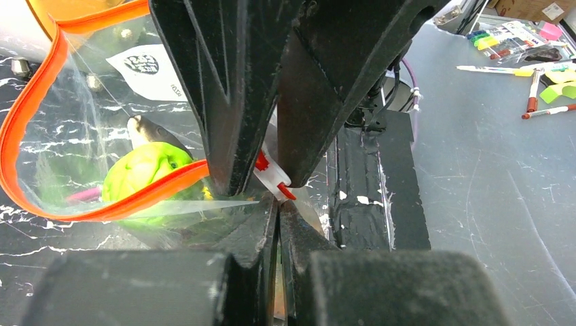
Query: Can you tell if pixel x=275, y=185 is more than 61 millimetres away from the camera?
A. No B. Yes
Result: B.
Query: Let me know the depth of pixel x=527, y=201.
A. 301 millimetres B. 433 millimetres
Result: B.
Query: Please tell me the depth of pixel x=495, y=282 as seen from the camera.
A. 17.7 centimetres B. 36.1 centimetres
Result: B.
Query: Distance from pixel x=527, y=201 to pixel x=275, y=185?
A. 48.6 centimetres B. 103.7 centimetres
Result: A.
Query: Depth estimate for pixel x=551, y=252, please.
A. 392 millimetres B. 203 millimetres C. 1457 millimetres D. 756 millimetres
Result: A.
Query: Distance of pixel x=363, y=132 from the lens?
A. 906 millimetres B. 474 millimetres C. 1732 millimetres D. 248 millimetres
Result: B.
